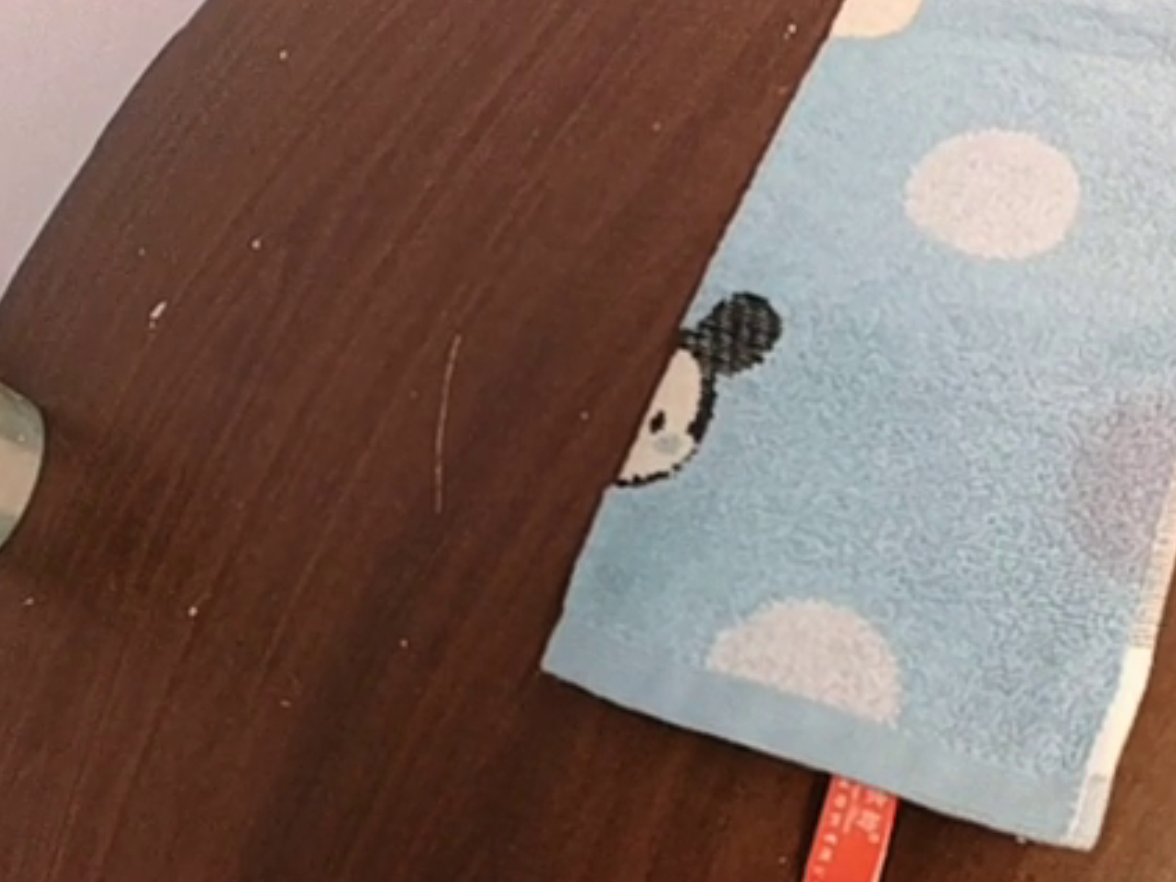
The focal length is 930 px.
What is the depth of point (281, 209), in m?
0.31
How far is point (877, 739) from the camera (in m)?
0.18
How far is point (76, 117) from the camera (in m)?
0.38
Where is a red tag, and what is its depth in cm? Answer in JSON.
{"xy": [852, 839], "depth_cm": 18.1}
